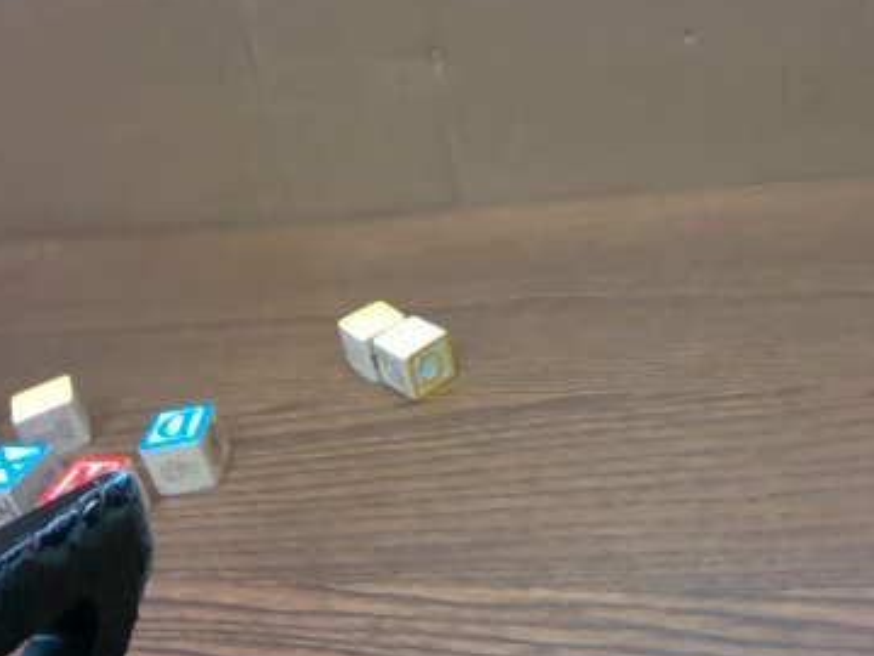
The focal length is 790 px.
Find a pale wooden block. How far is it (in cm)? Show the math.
Position in the image: (413, 348)
Opposite edges: (381, 378), (447, 337)
Size in the image = √((447 - 381)² + (378 - 337)²) = 78 px
Actual size ≈ 4.4 cm
Distance = focal length · actual size / size in the image = 790 · 4.4 / 78 = 44.6 cm
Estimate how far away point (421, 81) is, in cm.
62.3
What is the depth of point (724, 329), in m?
0.448
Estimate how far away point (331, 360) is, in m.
0.480
